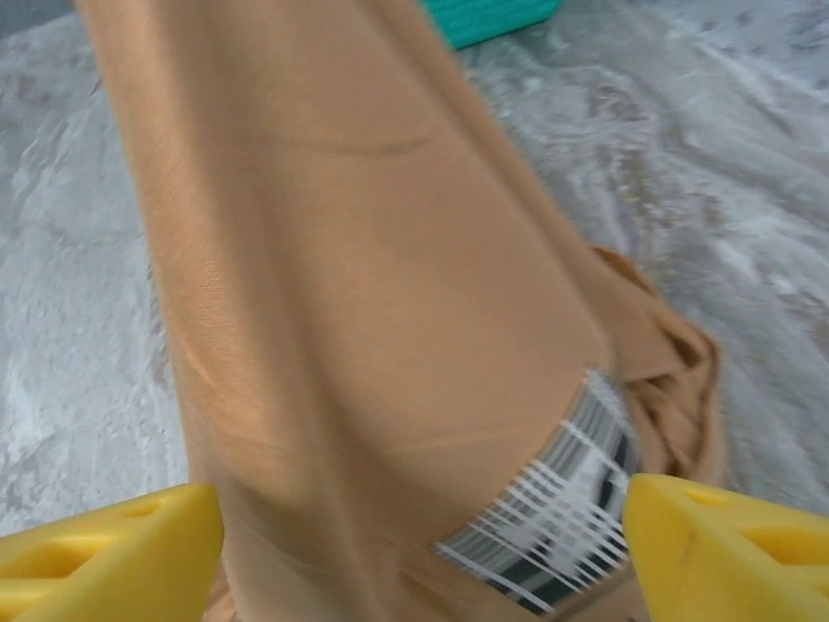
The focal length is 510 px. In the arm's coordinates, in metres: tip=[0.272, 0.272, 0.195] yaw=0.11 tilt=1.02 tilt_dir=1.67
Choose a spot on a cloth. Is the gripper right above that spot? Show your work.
Cloth: pixel (470, 426)
Going straight down, the gripper lands at: (419, 541)
Offset right in the picture ≈ 0.012 m
Offset up in the picture ≈ 0.020 m
Picture right, in the arm's axes = (cos(yaw), sin(yaw)) = (cos(0.11), sin(0.11)) = (0.994, 0.110)
Picture up, in the arm's axes = (-sin(yaw), cos(yaw)) = (-0.110, 0.994)
Move = offset right * picture right + offset up * picture up = 0.012 * (0.994, 0.110) + 0.020 * (-0.110, 0.994) = (0.010, 0.021) m
Goal = tip + move = (0.272, 0.272) + (0.010, 0.021) = (0.282, 0.293) m
Distance to move = sqrt(0.010^2 + 0.021^2) = 0.023 m
Lined up (within 0.02 m)? 0.023 >= 0.02, so no
